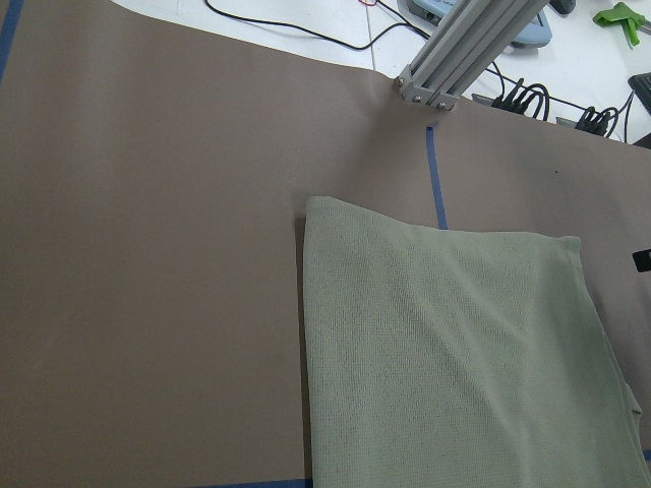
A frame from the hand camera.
Given point 347,401 and point 640,434, the farther one from the lens is point 640,434.
When point 302,358 and point 558,264 are compared by camera distance, the farther is point 558,264.
In this photo, of point 631,95 and point 340,255, the more distant one is point 631,95.
The 3D distance between point 340,255 and point 151,100 comes to 21.0cm.
The camera depth at point 151,100 is 40.4cm.
In the real scene, point 631,95 and point 558,264 are separated by 63.1cm, point to point.
